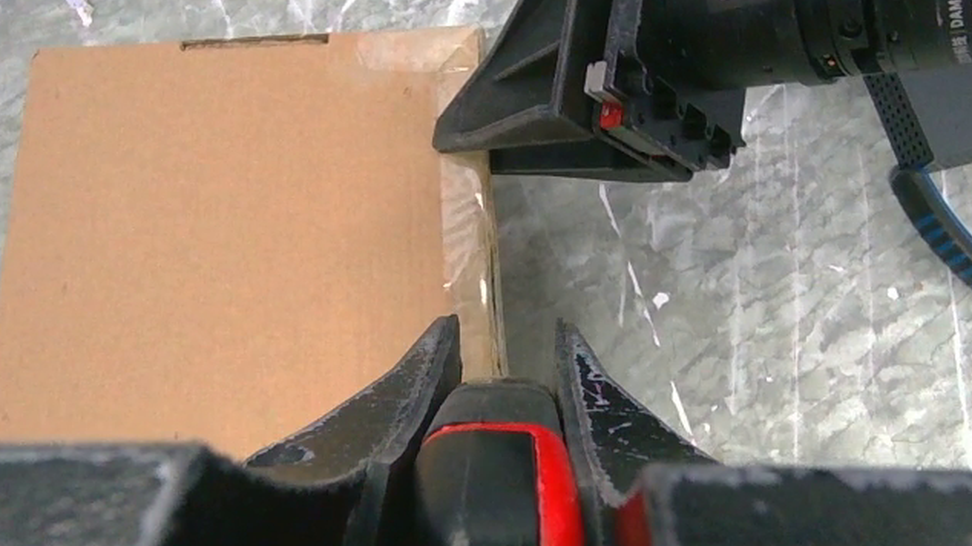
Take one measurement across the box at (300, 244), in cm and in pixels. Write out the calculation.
Physical span ≈ 17.2 cm
Opposite edges: (3, 260), (493, 234)
Apparent span = sqrt((493 - 3)^2 + (260 - 234)^2) = 491 px
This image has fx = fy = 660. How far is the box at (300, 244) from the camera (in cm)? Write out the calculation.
Distance from the camera = focal length * physical span / apparent span = 660 * 17.2 / 491 = 23.1 cm
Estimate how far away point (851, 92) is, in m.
0.340
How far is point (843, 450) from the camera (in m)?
0.293
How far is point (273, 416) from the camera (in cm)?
21.8
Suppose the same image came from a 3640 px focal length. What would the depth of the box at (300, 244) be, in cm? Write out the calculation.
Distance from the camera = focal length * physical span / apparent span = 3640 * 17.2 / 491 = 127.5 cm
